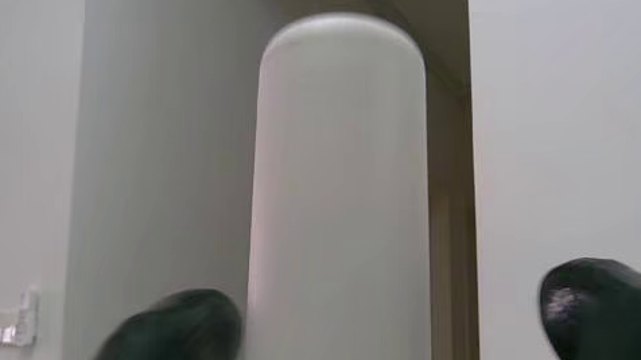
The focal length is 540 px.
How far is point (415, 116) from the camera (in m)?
0.10
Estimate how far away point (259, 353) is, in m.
0.10
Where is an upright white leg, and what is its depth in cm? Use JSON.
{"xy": [340, 275], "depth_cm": 9.0}
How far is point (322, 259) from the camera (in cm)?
9.2
